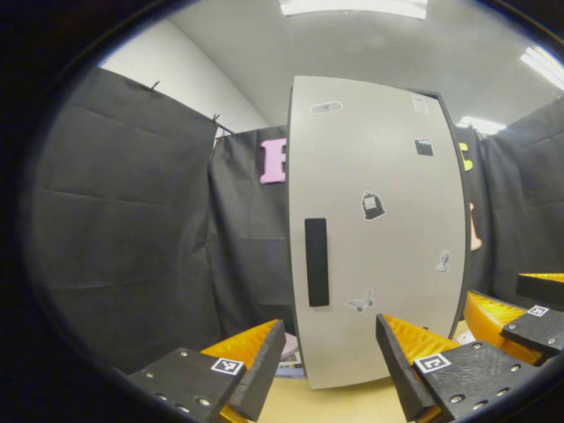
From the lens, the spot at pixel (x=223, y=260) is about 102.1 cm away.
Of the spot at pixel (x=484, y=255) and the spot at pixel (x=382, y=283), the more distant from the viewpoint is the spot at pixel (x=484, y=255).
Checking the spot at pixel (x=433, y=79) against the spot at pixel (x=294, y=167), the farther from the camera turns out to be the spot at pixel (x=433, y=79).
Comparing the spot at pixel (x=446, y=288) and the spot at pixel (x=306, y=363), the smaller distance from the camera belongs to the spot at pixel (x=446, y=288).
